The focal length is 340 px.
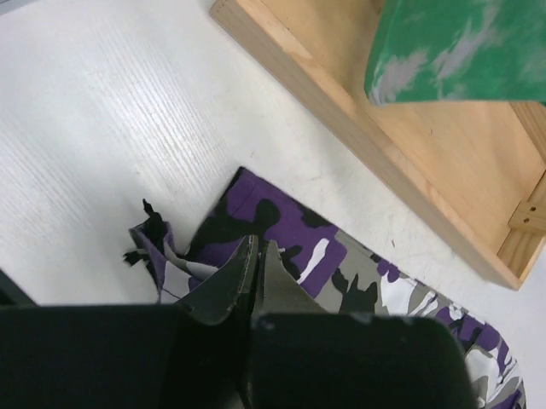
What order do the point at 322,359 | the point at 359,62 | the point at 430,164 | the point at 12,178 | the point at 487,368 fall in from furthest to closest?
the point at 487,368 > the point at 430,164 > the point at 359,62 > the point at 12,178 > the point at 322,359

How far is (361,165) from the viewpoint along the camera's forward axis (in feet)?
1.310

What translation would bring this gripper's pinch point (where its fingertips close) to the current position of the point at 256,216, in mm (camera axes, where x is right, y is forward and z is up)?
(-10, 198, 8)

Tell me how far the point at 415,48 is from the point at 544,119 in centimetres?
37.6

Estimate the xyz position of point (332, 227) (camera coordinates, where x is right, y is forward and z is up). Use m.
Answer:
(0.071, 0.393, -0.023)

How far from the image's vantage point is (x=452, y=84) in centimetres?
22.3

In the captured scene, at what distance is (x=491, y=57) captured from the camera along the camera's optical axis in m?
0.203

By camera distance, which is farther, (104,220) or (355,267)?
(355,267)

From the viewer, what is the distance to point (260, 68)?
32.4 cm

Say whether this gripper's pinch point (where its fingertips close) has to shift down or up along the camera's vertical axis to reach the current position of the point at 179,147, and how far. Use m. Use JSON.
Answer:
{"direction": "up", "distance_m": 0.072}

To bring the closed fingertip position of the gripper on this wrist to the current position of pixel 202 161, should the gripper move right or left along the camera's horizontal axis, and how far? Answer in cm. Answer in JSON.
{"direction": "left", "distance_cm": 6.0}

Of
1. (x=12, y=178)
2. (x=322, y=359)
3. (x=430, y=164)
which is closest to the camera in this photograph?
(x=322, y=359)

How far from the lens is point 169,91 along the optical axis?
293mm

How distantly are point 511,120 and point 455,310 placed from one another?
12.03 inches

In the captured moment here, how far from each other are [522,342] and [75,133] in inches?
32.19

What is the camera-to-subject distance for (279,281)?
94 mm

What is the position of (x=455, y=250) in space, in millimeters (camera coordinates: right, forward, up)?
(274, 494, -62)

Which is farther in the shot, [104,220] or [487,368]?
[487,368]

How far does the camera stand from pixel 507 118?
1.627 feet

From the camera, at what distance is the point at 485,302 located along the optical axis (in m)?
0.567

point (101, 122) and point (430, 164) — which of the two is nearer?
point (101, 122)

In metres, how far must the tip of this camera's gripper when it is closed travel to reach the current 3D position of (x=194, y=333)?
0.108

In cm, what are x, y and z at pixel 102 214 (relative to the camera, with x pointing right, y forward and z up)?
(-14.5, 28.7, -0.5)

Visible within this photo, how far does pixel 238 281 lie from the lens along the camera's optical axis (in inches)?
3.71

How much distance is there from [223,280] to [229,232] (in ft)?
0.798

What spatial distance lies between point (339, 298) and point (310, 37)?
0.300m
